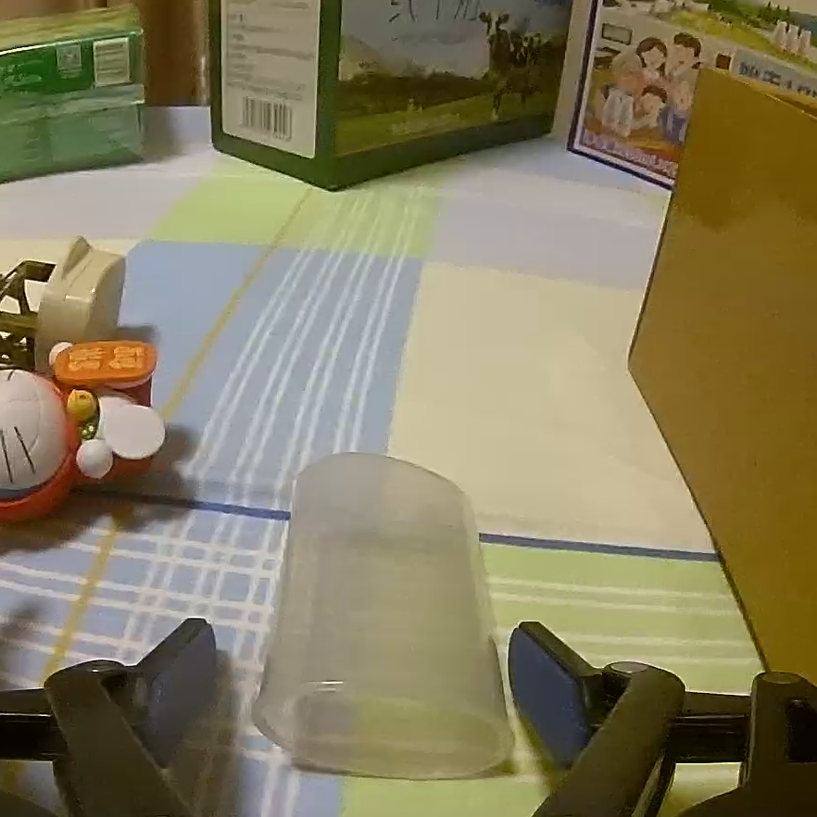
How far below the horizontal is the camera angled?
38°
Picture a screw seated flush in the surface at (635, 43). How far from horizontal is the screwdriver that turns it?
0°
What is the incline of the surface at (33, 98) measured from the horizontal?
88°
